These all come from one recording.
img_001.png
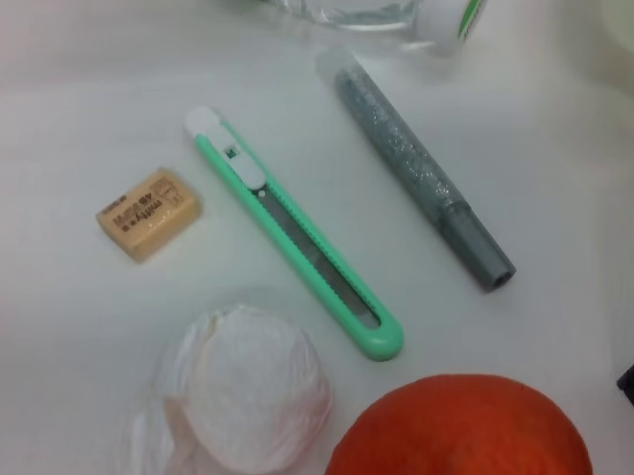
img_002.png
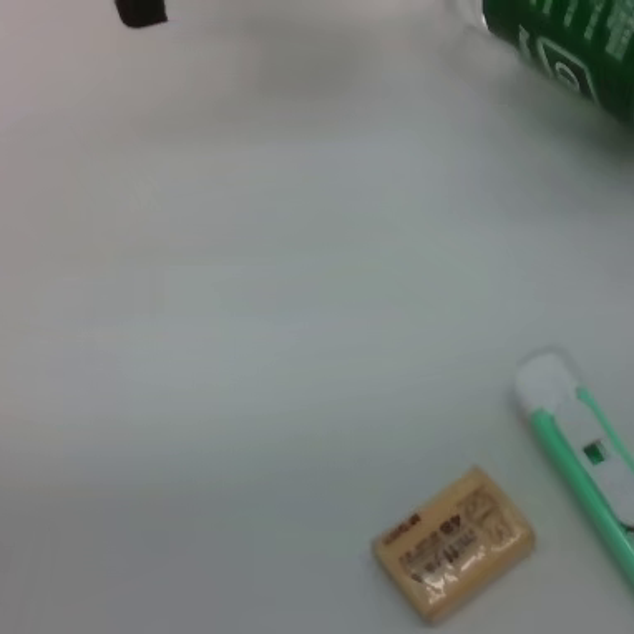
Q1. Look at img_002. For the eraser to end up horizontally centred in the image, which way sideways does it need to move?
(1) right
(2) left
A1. (2)

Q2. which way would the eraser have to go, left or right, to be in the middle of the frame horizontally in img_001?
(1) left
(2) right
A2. (2)

